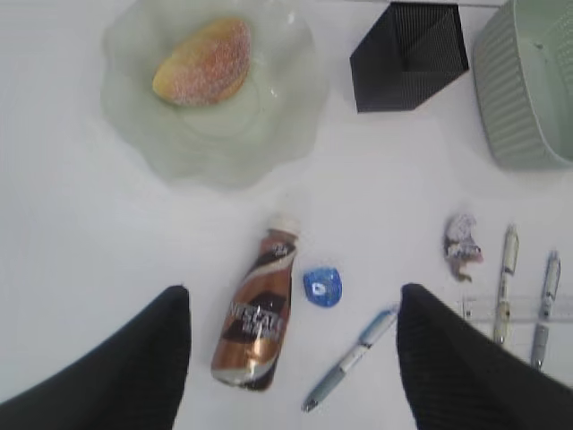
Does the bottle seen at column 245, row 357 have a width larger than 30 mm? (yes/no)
Yes
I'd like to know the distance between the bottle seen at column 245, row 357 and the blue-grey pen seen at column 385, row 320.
Roughly 162 mm
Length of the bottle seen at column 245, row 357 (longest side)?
Roughly 156 mm
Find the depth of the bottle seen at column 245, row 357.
Roughly 380 mm
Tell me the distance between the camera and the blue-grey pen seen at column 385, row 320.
Roughly 464 mm
